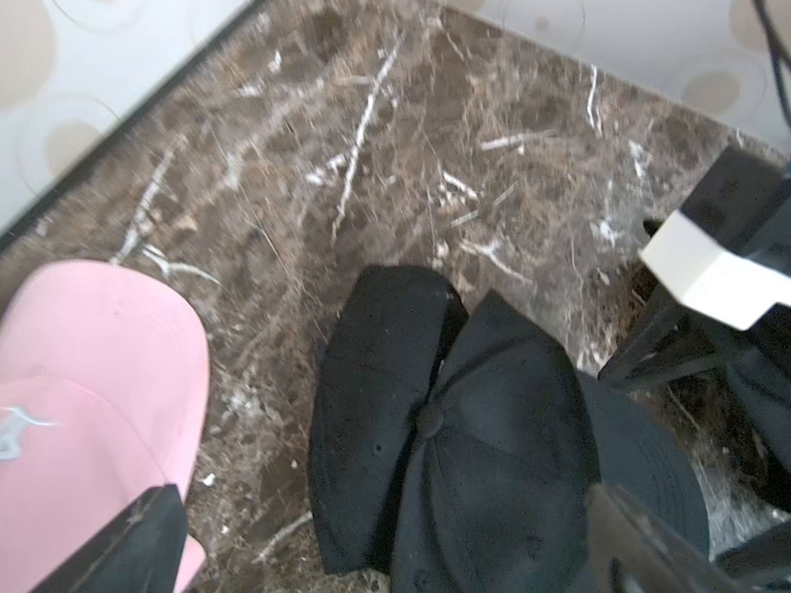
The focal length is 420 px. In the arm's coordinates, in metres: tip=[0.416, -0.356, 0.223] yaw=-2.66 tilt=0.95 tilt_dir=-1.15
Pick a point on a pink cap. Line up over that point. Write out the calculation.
Pink cap: at (69, 348)
Where the gripper would land: (362, 502)
Offset right in the picture ≈ -0.189 m
Offset up in the picture ≈ 0.082 m
Picture right, in the arm's axes = (cos(yaw), sin(yaw)) = (cos(-2.66), sin(-2.66)) = (-0.886, -0.463)
Picture up, in the arm's axes = (-sin(yaw), cos(yaw)) = (0.463, -0.886)
Move = offset right × picture right + offset up × picture up = -0.189 × (-0.886, -0.463) + 0.082 × (0.463, -0.886) = (0.205, 0.015) m
New position = tip + move = (0.416, -0.356) + (0.205, 0.015) = (0.621, -0.341) m
Distance to move = √(0.205² + 0.015²) = 0.206 m
Already lined up (within 0.02 m)? 0.206 ≥ 0.02, so no
